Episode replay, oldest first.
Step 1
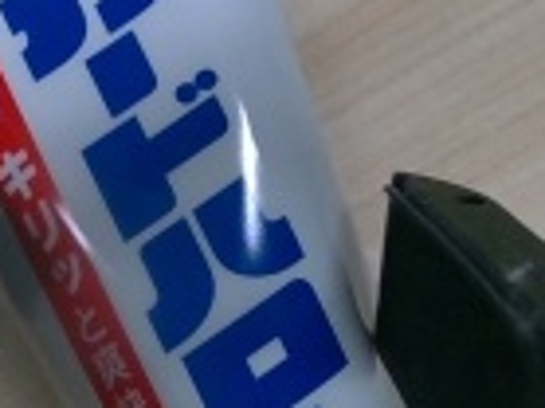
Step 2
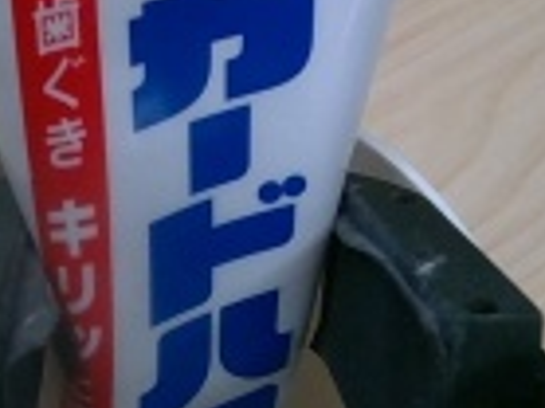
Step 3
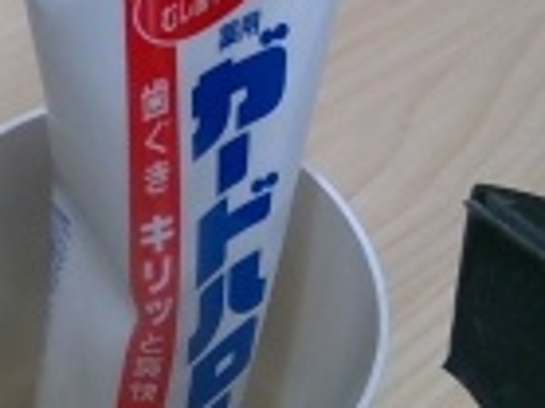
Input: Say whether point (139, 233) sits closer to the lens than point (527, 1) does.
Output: Yes.
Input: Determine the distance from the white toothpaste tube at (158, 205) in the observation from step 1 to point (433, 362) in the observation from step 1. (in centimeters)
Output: 3.1
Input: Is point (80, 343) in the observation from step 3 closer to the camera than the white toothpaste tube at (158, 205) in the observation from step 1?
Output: No.
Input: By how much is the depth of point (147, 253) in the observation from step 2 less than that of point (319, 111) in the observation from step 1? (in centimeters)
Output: 5.7
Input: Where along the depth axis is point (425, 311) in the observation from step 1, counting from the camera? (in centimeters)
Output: 9.0
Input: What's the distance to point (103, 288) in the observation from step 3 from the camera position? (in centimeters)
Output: 11.1
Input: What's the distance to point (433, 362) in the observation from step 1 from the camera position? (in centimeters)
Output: 9.0
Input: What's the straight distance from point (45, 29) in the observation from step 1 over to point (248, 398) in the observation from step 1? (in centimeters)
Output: 4.3
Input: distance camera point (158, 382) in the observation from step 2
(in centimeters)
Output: 8.4
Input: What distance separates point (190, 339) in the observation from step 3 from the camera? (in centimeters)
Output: 11.7
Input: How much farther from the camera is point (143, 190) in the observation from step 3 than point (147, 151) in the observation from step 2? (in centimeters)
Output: 2.2
